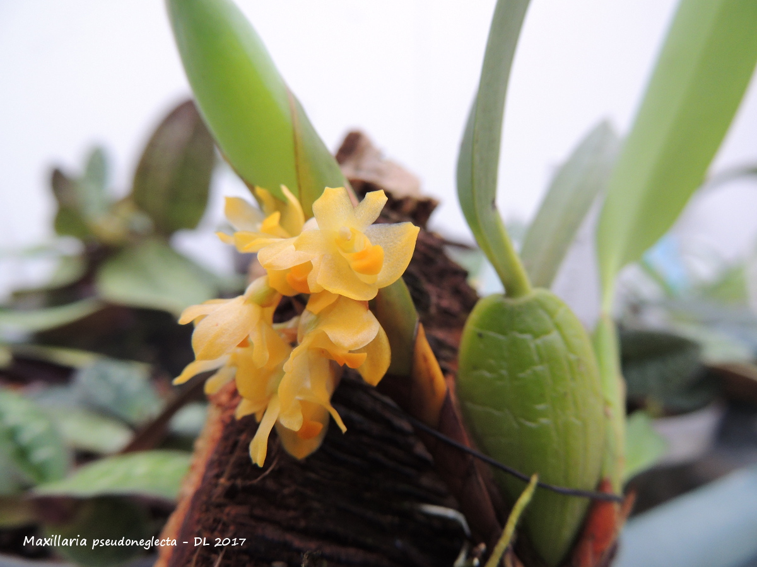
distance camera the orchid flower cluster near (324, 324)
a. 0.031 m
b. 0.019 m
a. 0.031 m

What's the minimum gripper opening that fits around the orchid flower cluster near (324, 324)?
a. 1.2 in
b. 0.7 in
b. 0.7 in

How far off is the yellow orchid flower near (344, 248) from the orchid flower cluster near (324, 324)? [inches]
0.2 in

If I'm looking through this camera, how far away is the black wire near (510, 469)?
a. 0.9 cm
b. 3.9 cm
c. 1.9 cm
b. 3.9 cm

